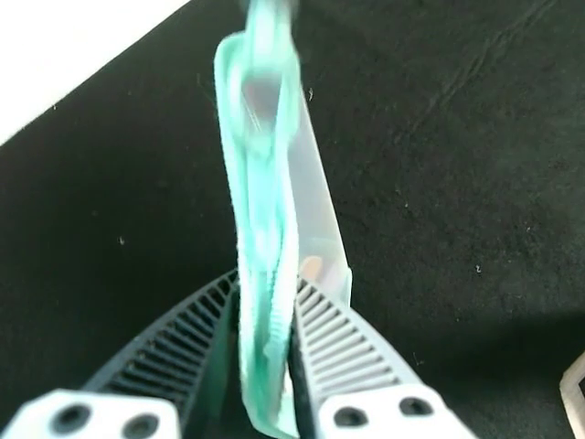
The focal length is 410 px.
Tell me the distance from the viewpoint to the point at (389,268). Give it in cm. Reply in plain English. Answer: The camera is separated from the point at (389,268) by 30.1 centimetres.
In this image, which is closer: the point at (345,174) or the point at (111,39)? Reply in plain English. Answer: In the comparison between the point at (345,174) and the point at (111,39), the closer to the camera is the point at (345,174).
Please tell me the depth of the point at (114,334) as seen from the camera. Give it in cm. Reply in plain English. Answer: The picture puts the point at (114,334) at a depth of 33.6 centimetres.
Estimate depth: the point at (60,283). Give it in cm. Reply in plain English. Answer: The picture puts the point at (60,283) at a depth of 35.9 centimetres.
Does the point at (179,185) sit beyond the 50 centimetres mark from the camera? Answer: No.
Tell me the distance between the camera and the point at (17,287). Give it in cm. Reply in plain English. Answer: The point at (17,287) lies at roughly 36.8 centimetres from the camera.
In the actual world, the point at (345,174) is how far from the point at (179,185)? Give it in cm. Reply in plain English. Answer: Taking depth into account, the point at (345,174) and the point at (179,185) are 14.6 centimetres apart.
